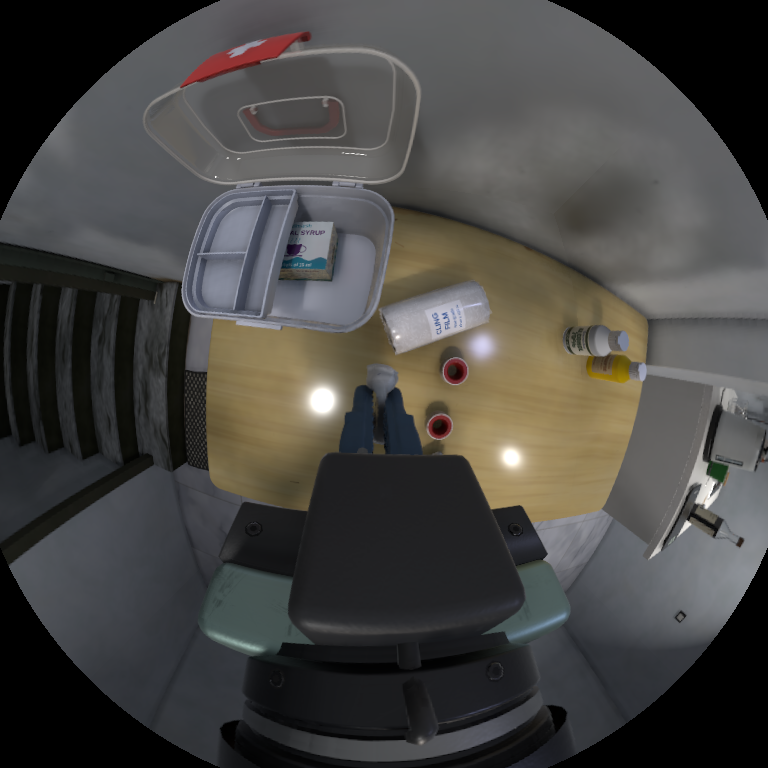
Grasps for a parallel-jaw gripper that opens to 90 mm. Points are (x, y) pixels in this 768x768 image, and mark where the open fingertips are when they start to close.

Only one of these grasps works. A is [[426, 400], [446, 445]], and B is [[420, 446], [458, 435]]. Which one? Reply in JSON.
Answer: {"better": "A", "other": "slips"}

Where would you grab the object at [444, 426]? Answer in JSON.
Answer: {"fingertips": [[421, 437], [452, 408]]}

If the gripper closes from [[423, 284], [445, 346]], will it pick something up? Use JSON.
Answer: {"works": true}

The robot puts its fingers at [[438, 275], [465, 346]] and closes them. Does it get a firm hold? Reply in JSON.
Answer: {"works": true}

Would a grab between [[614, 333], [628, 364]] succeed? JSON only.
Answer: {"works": false, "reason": "finger_hits_object"}

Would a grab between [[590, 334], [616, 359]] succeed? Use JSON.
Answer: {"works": true}

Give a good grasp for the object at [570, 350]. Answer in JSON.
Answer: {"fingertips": [[603, 321], [605, 361]]}

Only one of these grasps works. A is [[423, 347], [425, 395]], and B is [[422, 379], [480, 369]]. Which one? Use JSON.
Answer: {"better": "B", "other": "misses"}

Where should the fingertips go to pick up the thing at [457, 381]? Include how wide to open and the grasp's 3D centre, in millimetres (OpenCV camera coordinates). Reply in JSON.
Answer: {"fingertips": [[445, 391], [456, 349]], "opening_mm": 54, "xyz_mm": [84, -17, 303]}

